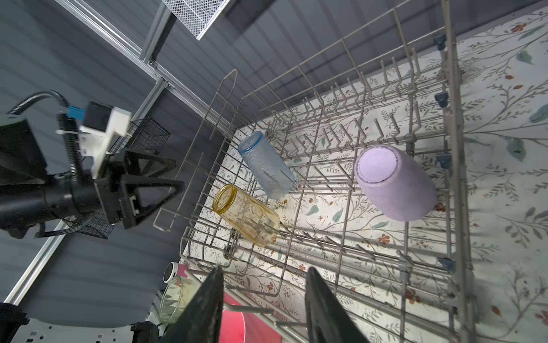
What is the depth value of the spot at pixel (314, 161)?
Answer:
50.7 centimetres
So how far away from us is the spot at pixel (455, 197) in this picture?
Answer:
15.6 centimetres
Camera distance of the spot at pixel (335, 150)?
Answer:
43.9 centimetres
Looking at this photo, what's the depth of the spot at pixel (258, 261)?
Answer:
47.9 centimetres
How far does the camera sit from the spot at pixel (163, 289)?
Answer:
77.5 centimetres
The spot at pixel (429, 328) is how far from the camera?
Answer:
23.8 centimetres
